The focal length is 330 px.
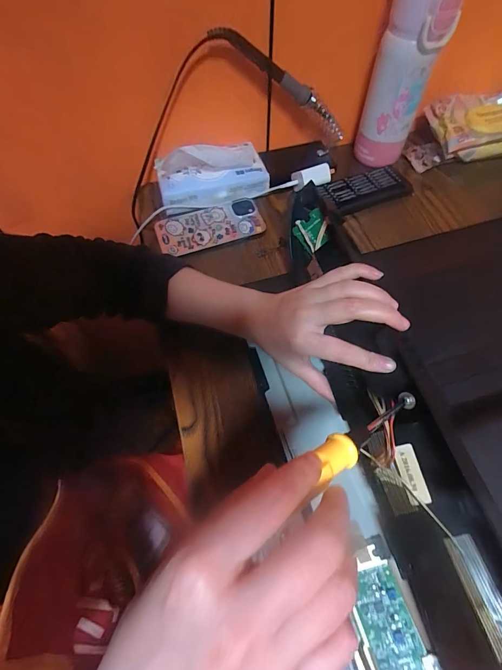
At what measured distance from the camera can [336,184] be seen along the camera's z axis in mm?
486

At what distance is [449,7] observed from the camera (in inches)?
12.77

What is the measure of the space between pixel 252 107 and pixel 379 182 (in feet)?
0.839

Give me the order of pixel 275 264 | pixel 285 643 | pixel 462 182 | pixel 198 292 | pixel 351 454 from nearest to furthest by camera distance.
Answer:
pixel 285 643 → pixel 351 454 → pixel 198 292 → pixel 275 264 → pixel 462 182

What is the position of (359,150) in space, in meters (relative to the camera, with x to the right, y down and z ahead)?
(0.160, -0.273, 0.493)

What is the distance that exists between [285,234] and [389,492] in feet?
1.080

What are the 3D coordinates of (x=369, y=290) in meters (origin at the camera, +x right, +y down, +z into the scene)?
(0.091, -0.034, 0.257)

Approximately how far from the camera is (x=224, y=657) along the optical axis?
0.106m

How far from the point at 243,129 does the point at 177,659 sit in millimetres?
715

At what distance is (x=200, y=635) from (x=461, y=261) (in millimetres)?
419

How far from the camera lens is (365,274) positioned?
10.57 inches

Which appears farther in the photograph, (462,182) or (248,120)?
(248,120)

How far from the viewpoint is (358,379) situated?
301 millimetres

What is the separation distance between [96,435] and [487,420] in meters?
1.074

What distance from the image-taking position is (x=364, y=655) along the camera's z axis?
240mm

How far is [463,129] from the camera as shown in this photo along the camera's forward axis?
1.529 feet

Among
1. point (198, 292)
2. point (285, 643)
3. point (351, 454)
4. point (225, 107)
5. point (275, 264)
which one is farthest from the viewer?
point (225, 107)

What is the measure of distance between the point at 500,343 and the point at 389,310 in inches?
6.57

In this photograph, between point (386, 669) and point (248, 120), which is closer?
point (386, 669)

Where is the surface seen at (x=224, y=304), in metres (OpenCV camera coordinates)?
(-0.027, -0.031, 0.339)

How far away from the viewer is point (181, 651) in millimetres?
111

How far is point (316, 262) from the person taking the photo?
1.137ft

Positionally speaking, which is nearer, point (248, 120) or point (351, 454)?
point (351, 454)
